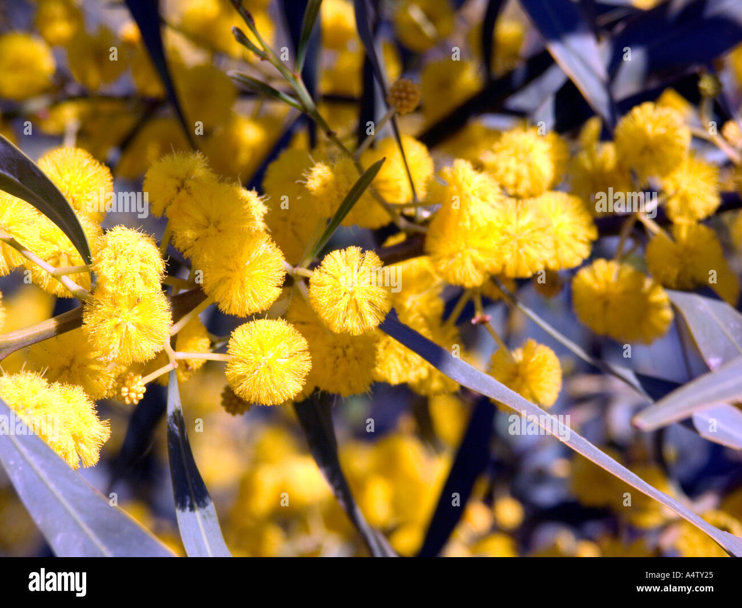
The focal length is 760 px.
The fluffy yellow flower ball at (620, 302) measures 12 millimetres across.
When the narrow elongated leaf at (190, 487) and the fluffy yellow flower ball at (620, 302) are compared by distance to the camera, the closer is the narrow elongated leaf.
The width of the thin stem at (490, 328) is 1 millimetre.
A string stretched from the fluffy yellow flower ball at (620, 302) to the thin stem at (490, 328) would measure 22 millimetres.
